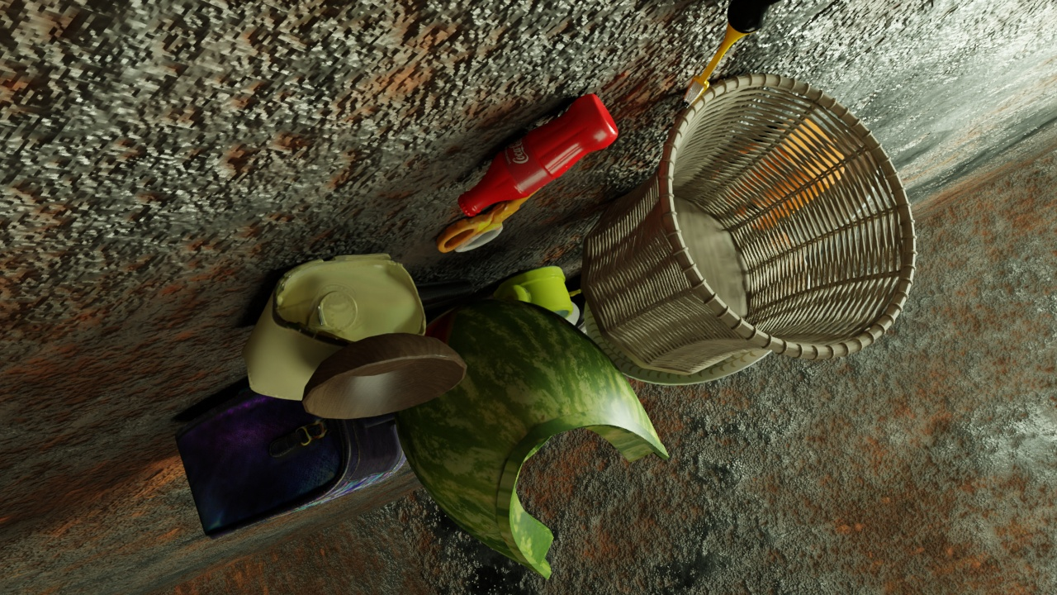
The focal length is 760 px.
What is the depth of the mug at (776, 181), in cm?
77.7
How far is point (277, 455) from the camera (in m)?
0.750
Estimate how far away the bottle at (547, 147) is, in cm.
51.6
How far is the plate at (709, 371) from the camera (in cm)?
82.5
